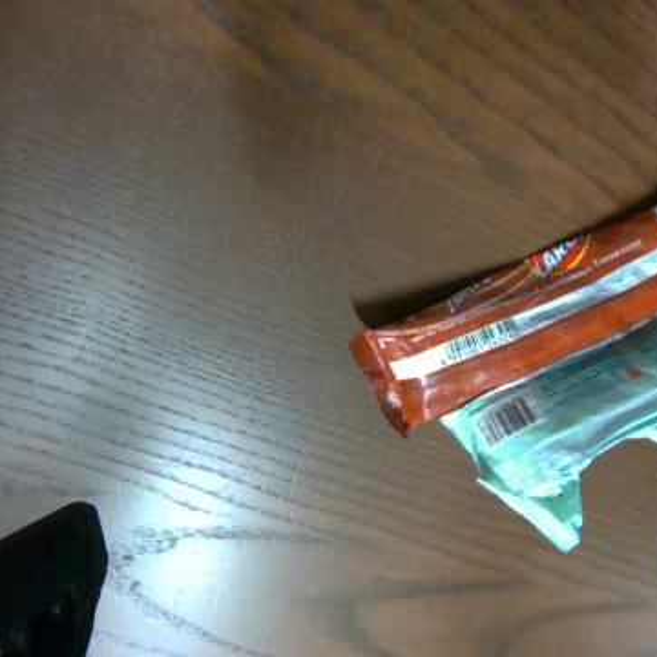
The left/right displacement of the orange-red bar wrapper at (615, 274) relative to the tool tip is 97 millimeters to the right.
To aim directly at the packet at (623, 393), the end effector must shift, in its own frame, down.
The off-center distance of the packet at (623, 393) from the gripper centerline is 100 millimeters to the right.
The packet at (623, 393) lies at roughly 246 millimeters from the camera.
